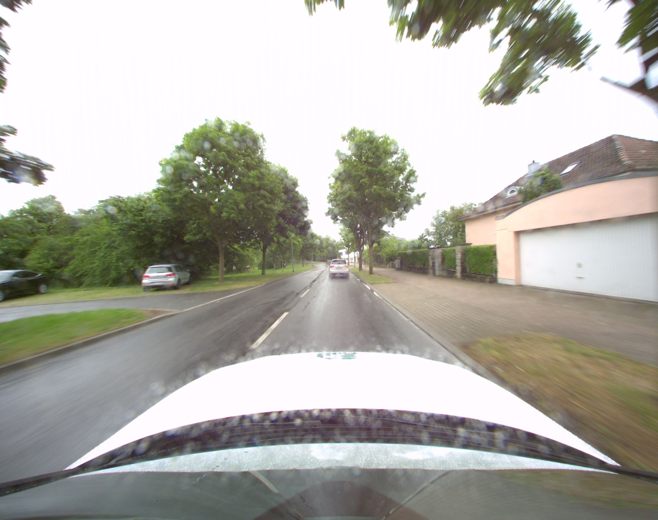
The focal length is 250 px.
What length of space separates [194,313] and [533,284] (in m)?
12.8

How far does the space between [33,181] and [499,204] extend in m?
24.7

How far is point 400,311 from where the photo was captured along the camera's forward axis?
699cm

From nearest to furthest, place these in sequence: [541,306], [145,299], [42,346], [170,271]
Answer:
[42,346], [541,306], [145,299], [170,271]

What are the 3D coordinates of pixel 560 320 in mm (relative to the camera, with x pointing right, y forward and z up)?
(4670, 5071, -1253)

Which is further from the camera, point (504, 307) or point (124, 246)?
point (124, 246)

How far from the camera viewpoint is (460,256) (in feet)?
48.1

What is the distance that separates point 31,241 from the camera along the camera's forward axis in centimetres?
2411

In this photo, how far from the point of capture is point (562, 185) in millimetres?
14739

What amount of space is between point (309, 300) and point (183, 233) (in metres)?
12.6

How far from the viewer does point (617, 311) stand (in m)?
5.43

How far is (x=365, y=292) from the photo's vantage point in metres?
11.4

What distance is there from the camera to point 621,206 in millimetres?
6950

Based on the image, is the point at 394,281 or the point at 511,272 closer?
the point at 511,272

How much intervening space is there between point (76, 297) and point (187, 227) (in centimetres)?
686

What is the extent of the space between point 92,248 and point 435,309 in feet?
74.1

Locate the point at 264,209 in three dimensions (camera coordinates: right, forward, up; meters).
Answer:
(-4.45, 15.93, 3.14)

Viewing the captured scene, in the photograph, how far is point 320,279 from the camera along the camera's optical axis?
1962 cm

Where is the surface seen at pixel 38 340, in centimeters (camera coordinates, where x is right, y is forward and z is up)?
(-569, 476, -155)

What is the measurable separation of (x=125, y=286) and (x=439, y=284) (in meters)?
20.9

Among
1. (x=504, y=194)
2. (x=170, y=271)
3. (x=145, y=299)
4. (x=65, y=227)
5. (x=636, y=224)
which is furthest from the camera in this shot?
(x=65, y=227)

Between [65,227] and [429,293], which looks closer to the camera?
[429,293]

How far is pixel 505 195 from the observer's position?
21085 millimetres
